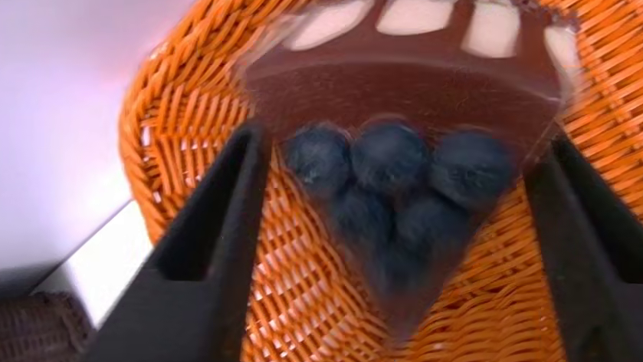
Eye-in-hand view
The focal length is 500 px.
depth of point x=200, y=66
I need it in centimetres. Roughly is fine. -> About 22 centimetres.
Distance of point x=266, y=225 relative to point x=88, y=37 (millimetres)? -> It comes to 116 millimetres.
